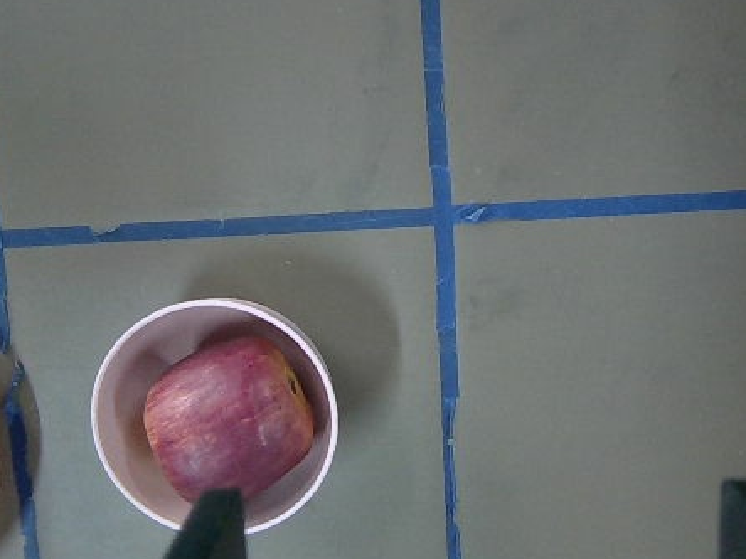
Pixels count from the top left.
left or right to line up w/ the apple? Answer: Left
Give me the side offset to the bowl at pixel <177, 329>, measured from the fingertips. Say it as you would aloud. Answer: Left by five inches
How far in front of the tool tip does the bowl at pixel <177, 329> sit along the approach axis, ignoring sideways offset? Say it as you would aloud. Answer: Nine inches
